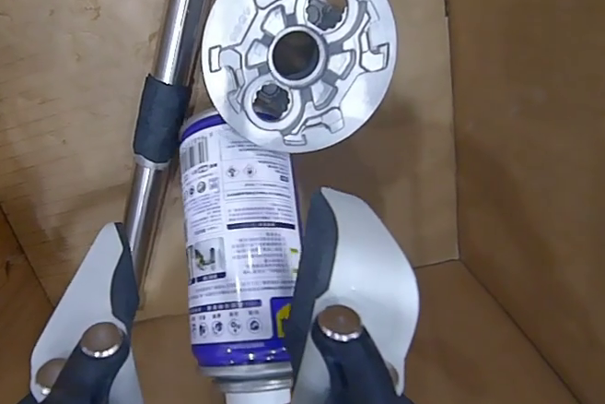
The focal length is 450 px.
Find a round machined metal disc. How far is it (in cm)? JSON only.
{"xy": [297, 42], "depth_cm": 13.3}
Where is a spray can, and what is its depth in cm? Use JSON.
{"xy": [236, 187], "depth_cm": 15.4}
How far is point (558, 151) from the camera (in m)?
0.113
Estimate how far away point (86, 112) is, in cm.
20.0
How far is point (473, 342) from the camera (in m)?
0.170
